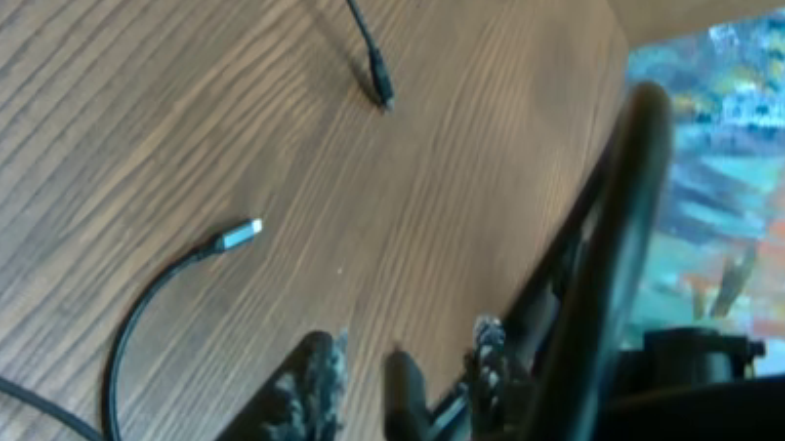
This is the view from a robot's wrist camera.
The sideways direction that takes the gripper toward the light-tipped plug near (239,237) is left.
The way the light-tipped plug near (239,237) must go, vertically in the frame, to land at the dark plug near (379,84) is up.
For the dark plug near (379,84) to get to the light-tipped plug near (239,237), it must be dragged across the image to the left.
